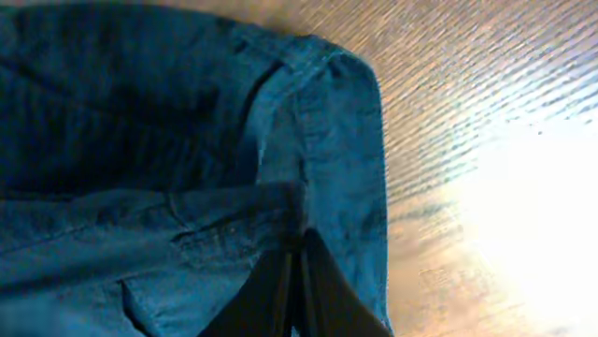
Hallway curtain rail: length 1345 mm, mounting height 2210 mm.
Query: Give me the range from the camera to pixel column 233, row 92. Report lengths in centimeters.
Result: 16.1 centimetres
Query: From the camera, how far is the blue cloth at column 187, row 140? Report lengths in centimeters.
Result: 17.3 centimetres
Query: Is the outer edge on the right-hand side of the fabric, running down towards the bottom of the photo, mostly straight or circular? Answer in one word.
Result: Straight
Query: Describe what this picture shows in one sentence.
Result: A blurry close-up shows crumpled dark blue fabric lying on a brown wooden-looking surface, with a dark gripper at the bottom edge and a bright glare on the right.
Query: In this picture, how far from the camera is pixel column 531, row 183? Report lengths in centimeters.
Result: 15.2 centimetres
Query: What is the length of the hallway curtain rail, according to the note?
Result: 1345 mm
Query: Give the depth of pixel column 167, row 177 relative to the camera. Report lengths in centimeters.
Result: 17.9 centimetres
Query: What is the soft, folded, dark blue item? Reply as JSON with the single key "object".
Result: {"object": "cloth"}
